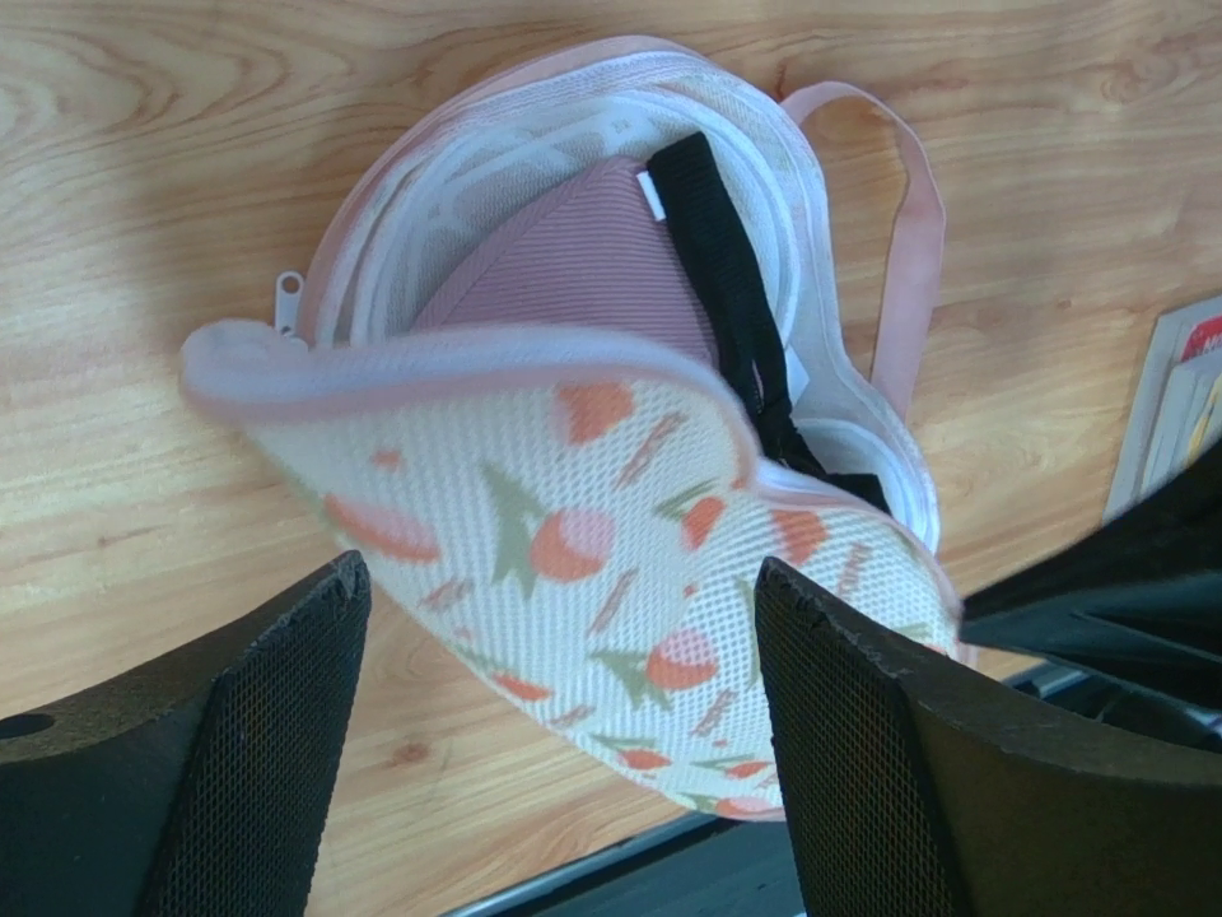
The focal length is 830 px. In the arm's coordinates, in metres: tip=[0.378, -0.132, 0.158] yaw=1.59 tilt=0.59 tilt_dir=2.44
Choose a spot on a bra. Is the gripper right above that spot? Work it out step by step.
Bra: pixel (579, 259)
Where the gripper would land: (381, 347)
Gap right in the image ≈ 0.061 m
Gap up in the image ≈ 0.029 m
Image right, in the arm's axes = (cos(yaw), sin(yaw)) = (cos(1.59), sin(1.59)) = (-0.019, 1.000)
Image up, in the arm's axes = (-sin(yaw), cos(yaw)) = (-1.000, -0.019)
Move = gap right * image right + gap up * image up = 0.061 * (-0.019, 1.000) + 0.029 * (-1.000, -0.019) = (-0.030, 0.060) m
Target = tip + move = (0.378, -0.132) + (-0.030, 0.060) = (0.348, -0.072) m
Length of the move = sqrt((-0.030)^2 + 0.060^2) = 0.067 m
Lined up (within 0.02 m)? 0.067 >= 0.02, so no
